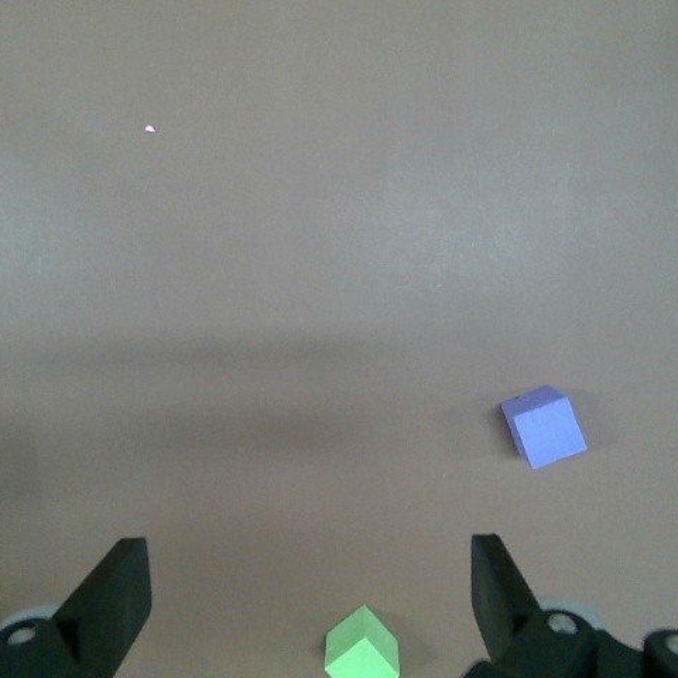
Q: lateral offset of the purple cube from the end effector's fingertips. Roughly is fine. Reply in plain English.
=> 21cm right to line up with the purple cube.
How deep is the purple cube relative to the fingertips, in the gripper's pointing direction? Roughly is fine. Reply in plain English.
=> 37cm forward.
